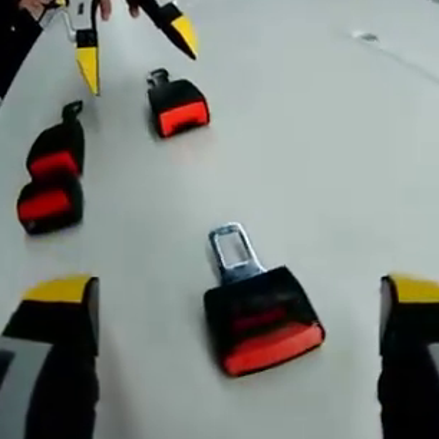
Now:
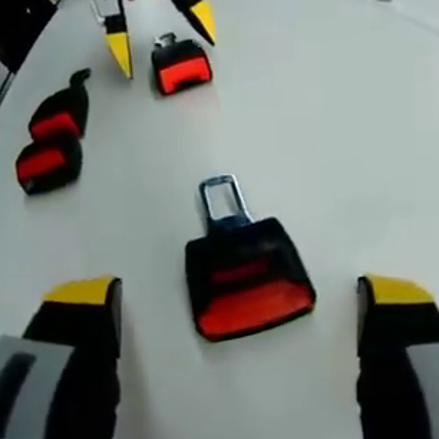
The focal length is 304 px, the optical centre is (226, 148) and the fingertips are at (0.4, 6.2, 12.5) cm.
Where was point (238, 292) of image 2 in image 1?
[256, 336]
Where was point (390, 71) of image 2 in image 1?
[377, 112]
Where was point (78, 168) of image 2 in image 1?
[81, 210]
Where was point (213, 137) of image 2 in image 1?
[213, 181]
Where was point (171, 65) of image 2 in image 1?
[170, 108]
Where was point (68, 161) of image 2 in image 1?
[72, 205]
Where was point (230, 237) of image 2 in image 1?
[244, 286]
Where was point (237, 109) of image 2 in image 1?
[235, 154]
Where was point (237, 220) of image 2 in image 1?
[248, 268]
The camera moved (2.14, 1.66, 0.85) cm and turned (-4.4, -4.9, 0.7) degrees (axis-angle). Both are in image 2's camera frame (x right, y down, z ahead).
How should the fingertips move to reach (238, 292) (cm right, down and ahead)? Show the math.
Match in image 1: (256, 336)
Lens distortion: too large to triangulate
Depth ≈ 11.2 cm
Right of the camera ≈ 0.5 cm
Down from the camera ≈ 5.8 cm
Offset = (right, down, depth) - fingertips = (0.5, 5.8, 11.2) - (0.4, 6.2, 12.5) = (0.1, -0.4, -1.3) cm
Between the fingers? yes
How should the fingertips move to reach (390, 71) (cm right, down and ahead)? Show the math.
Match in image 1: (377, 112)
Lens distortion: too large to triangulate
Depth ≈ 26.0 cm
Right of the camera ≈ 16.1 cm
Down from the camera ≈ -7.6 cm
Offset = (right, down, depth) - fingertips = (16.1, -7.6, 26.0) - (0.4, 6.2, 12.5) = (15.7, -13.8, 13.5) cm
Between the fingers? no
